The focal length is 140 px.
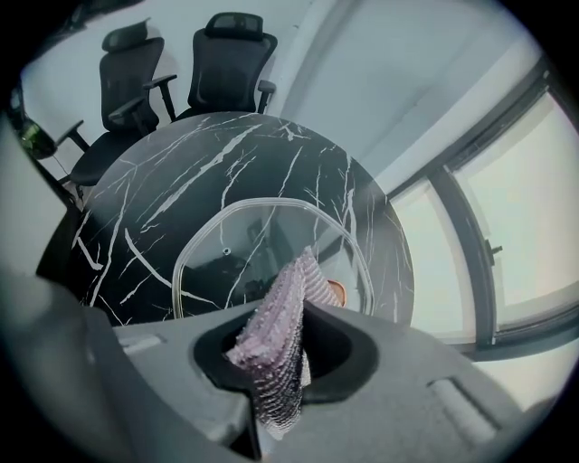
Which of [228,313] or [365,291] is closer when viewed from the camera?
[228,313]

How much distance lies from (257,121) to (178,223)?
0.364m

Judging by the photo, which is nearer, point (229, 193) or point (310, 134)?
point (229, 193)

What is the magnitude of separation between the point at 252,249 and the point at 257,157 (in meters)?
0.200

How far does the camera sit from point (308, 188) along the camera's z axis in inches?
11.02

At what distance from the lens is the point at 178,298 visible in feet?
0.423

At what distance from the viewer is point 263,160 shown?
269 millimetres

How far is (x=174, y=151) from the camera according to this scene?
20.2 cm

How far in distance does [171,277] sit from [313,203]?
0.864 ft

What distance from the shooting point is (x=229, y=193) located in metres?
0.210

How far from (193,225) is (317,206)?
0.221m

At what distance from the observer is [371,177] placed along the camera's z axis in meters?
0.430

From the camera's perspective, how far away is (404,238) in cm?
35.9

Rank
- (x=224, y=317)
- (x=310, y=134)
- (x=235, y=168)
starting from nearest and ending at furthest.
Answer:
(x=224, y=317), (x=235, y=168), (x=310, y=134)

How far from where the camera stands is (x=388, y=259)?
286 mm

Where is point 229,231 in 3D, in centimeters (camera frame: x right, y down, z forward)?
(-8.9, 0.0, 18.6)

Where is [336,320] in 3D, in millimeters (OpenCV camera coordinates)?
(26, 49, 66)

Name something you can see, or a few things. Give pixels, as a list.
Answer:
- round glass pot lid (236, 252)
- pale mesh scrubbing cloth (277, 339)
- brown wooden knob (338, 290)
